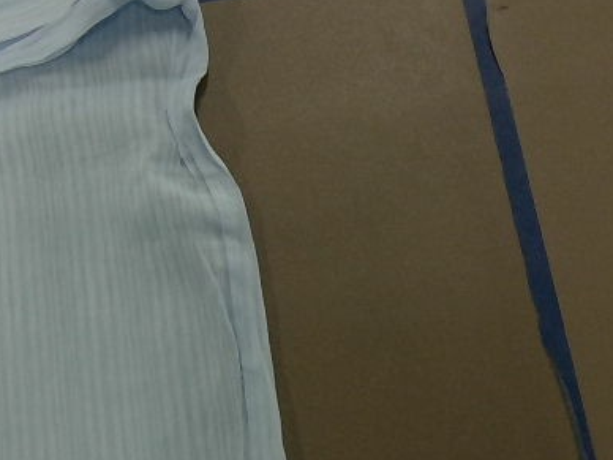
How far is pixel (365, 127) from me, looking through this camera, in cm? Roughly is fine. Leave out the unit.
33
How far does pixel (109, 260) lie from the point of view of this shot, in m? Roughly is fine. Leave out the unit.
0.32
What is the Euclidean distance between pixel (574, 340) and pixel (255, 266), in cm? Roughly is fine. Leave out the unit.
13
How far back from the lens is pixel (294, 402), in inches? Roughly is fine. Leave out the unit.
12
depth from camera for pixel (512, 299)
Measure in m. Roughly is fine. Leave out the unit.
0.30
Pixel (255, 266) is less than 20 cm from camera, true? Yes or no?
no
